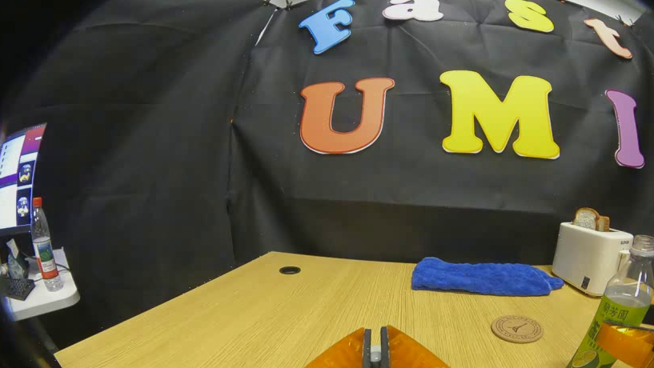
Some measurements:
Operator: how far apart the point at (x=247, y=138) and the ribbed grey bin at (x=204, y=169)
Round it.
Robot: I don't see a ribbed grey bin.
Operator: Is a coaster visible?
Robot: yes
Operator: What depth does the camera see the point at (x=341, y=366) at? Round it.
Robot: Looks like 9 centimeters.
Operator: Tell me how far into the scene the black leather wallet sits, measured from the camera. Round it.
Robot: I can't find the black leather wallet in this picture.
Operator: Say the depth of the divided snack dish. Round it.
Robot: I can't answer that: there isn't a divided snack dish in the photo.
